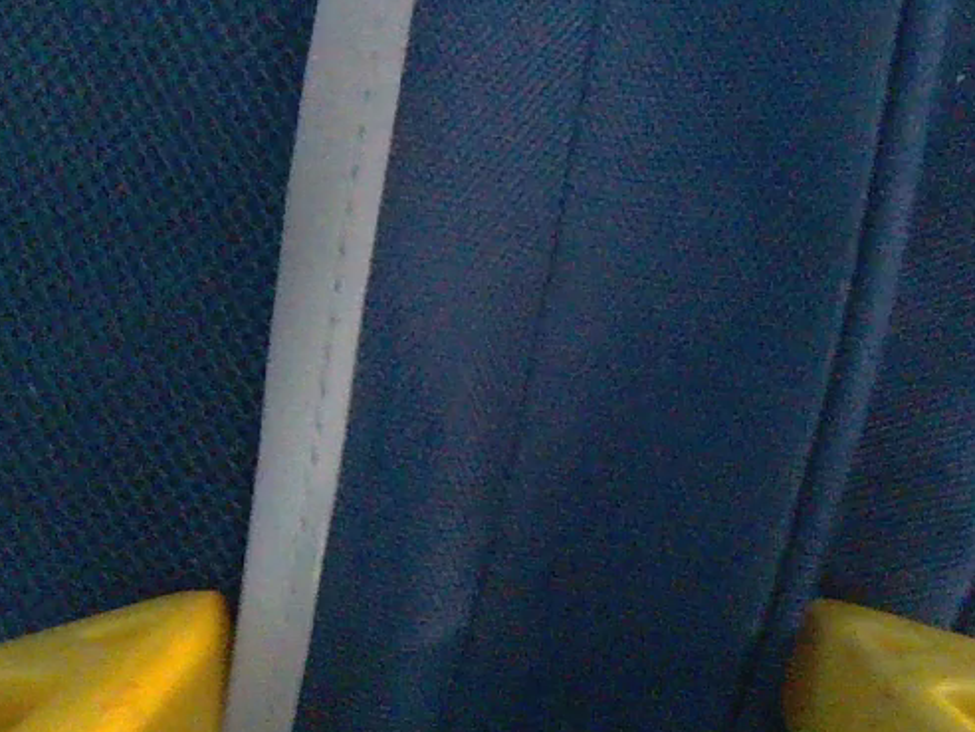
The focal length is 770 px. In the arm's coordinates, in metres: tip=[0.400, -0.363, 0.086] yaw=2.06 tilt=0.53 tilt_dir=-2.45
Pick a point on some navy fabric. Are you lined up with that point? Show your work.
Navy fabric: pixel (84, 50)
Going straight down, the gripper lands at: (514, 618)
Error right in the image ~ -0.048 m
Error up in the image ~ 0.070 m
Image right, in the arm's axes = (cos(yaw), sin(yaw)) = (cos(2.06), sin(2.06)) = (-0.470, 0.883)
Image up, in the arm's axes = (-sin(yaw), cos(yaw)) = (-0.883, -0.470)
Move = error right * image right + error up * image up = -0.048 * (-0.470, 0.883) + 0.070 * (-0.883, -0.470) = (-0.039, -0.075) m
Goal = tip + move = (0.400, -0.363) + (-0.039, -0.075) = (0.361, -0.438) m
Distance to move = sqrt((-0.039)**2 + (-0.075)**2) = 0.085 m
Lined up (within 0.02 m)? 0.085 >= 0.02, so no
